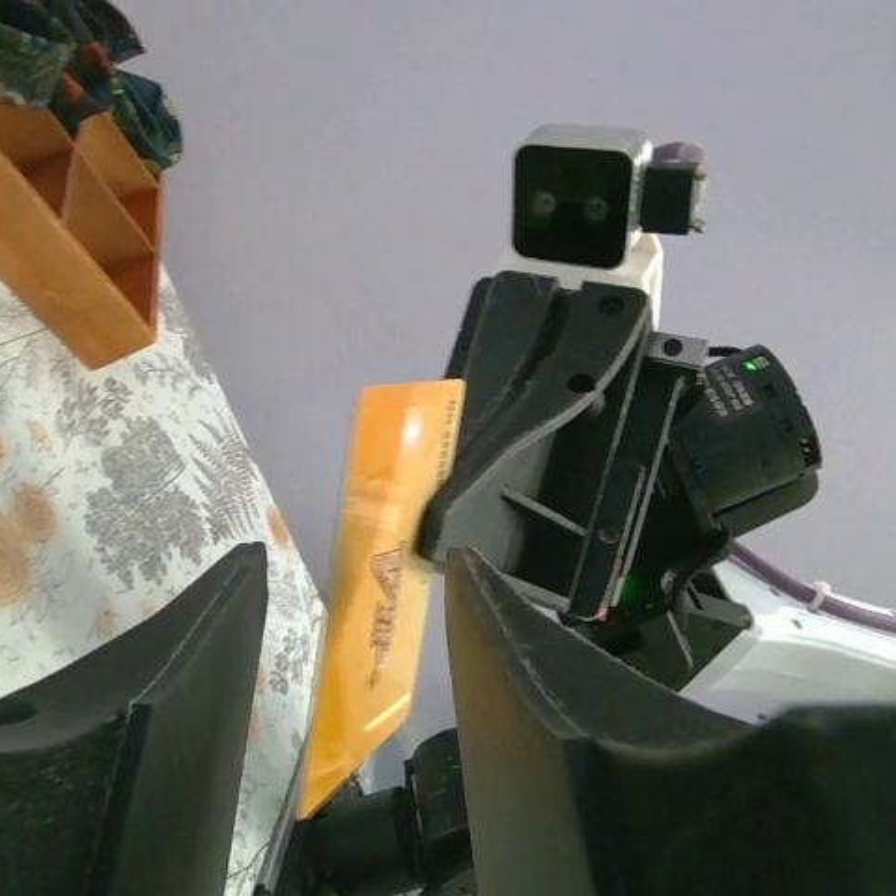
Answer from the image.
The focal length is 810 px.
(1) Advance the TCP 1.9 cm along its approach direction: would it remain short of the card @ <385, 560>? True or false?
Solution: False
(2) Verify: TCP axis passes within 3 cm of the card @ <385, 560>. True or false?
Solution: True
